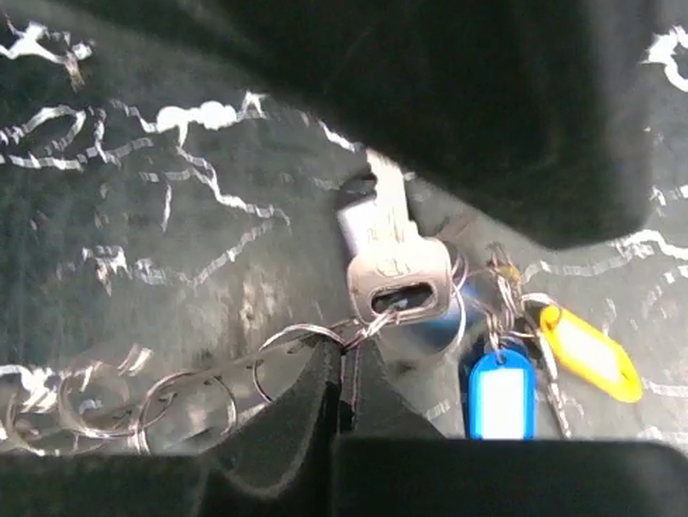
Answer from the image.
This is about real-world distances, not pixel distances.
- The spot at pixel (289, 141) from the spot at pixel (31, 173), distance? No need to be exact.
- Straight line: 97 millimetres.
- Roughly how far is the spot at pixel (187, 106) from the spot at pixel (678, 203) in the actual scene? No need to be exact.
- About 180 millimetres.
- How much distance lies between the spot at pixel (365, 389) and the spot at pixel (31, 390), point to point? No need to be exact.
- Roughly 174 millimetres in a straight line.
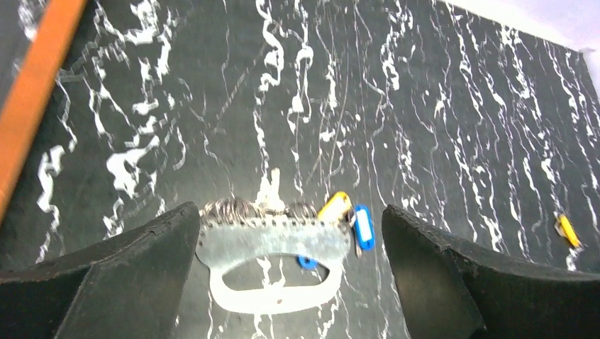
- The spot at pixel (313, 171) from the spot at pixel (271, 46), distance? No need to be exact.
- Straight line: 157 millimetres.
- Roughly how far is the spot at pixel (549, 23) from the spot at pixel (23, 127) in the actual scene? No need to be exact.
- About 832 millimetres.
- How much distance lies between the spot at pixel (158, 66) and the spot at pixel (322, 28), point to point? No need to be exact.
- Roughly 212 millimetres in a straight line.
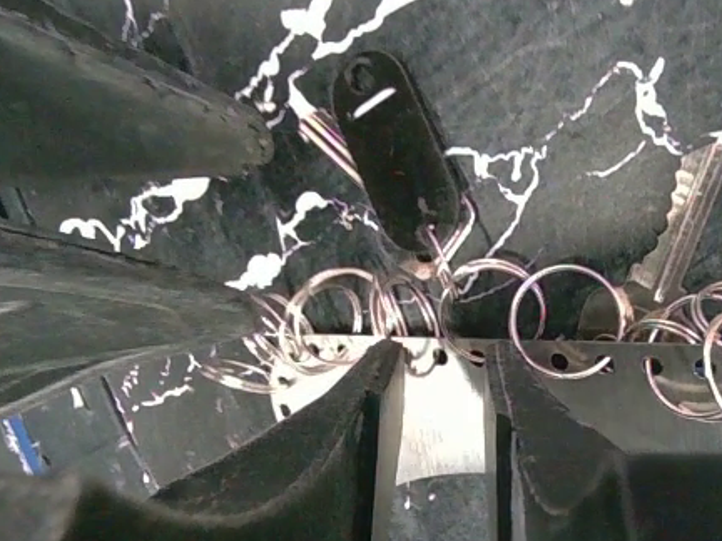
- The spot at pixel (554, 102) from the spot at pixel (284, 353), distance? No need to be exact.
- Straight line: 102 millimetres.
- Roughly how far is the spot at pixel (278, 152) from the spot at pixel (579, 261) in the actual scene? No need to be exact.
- About 85 millimetres.
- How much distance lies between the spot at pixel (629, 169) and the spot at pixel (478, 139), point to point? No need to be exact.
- Roughly 34 millimetres in a straight line.
